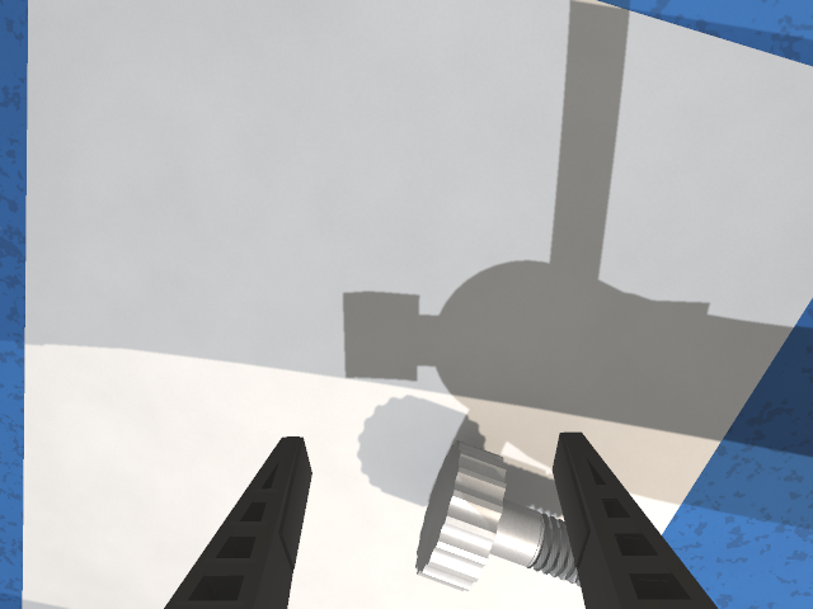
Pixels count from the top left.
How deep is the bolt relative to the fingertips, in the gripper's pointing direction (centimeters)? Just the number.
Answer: 0.9
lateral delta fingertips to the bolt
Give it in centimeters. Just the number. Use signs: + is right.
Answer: 1.5
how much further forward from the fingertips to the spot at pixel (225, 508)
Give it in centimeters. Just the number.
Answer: 5.1
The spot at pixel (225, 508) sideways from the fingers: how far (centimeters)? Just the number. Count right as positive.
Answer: -8.9
